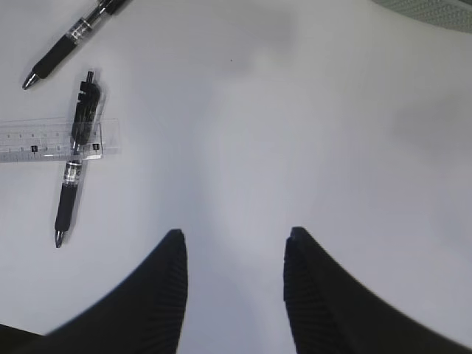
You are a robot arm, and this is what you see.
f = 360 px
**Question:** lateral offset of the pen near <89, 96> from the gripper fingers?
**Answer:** Left 11.1 centimetres

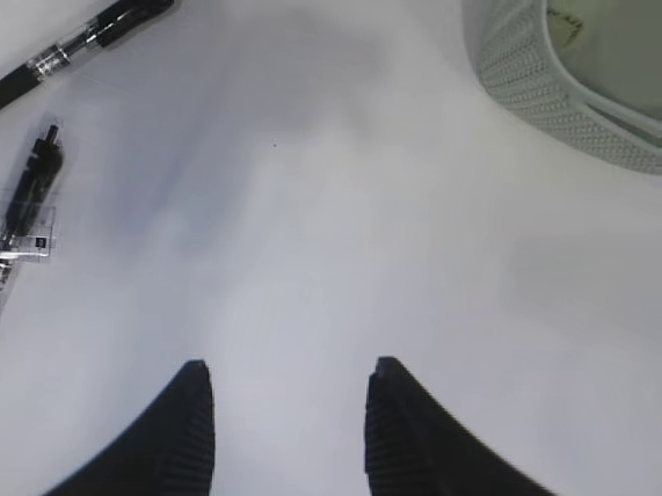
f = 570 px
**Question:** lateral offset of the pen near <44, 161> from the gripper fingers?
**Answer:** Left 11.9 centimetres

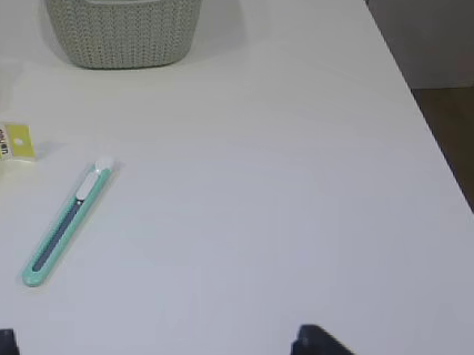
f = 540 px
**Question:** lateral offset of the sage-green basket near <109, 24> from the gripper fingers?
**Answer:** Left 3.0 centimetres

